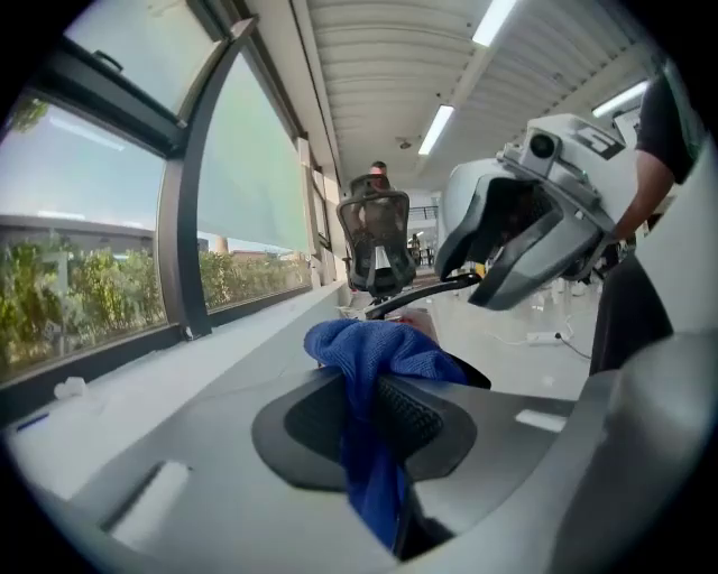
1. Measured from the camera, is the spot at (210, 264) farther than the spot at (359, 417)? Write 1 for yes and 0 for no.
1
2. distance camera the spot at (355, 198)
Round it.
Approx. 43 in.
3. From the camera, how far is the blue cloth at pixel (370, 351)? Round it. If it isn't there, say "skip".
Approx. 4 in.
